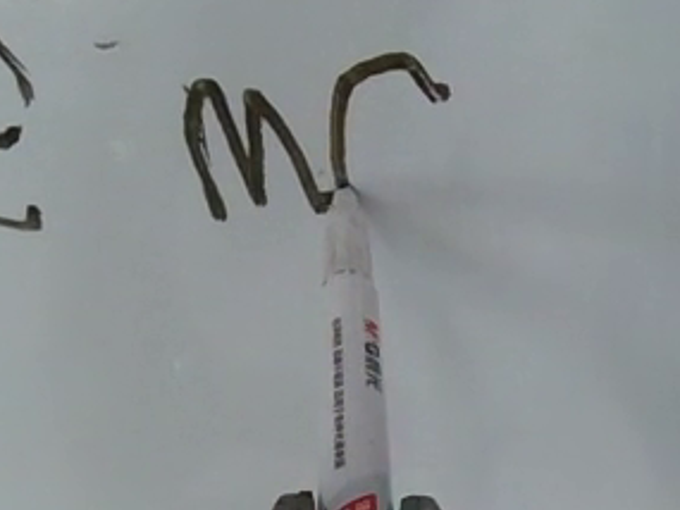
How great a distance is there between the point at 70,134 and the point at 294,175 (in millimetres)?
43

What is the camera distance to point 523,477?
0.790 ft

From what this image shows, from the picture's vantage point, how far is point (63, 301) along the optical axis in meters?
0.229

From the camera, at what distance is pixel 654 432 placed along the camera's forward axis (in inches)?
8.85

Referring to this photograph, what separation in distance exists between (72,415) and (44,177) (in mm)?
70

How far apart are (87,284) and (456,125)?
0.293ft

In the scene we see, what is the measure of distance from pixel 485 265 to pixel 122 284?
0.253ft

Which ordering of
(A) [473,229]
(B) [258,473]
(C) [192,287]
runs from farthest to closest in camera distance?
1. (B) [258,473]
2. (C) [192,287]
3. (A) [473,229]

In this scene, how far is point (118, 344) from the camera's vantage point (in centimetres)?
23.4

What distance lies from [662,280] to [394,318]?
0.180 feet

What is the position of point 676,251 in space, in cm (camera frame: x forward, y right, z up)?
(19.4, 6.4, 0.1)

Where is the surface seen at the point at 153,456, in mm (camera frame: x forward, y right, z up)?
(257, -46, -51)

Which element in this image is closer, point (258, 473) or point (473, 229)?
point (473, 229)

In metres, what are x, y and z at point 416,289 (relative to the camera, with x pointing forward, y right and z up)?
(0.211, 0.016, -0.007)

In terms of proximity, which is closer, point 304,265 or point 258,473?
point 304,265

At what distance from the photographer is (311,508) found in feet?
0.427

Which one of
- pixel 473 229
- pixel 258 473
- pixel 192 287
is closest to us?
pixel 473 229

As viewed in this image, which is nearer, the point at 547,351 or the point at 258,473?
the point at 547,351

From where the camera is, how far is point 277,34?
18.1 cm

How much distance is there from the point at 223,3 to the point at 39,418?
4.89 inches

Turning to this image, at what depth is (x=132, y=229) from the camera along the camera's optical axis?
213 mm

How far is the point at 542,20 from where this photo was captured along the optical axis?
0.171 meters

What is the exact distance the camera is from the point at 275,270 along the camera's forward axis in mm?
214
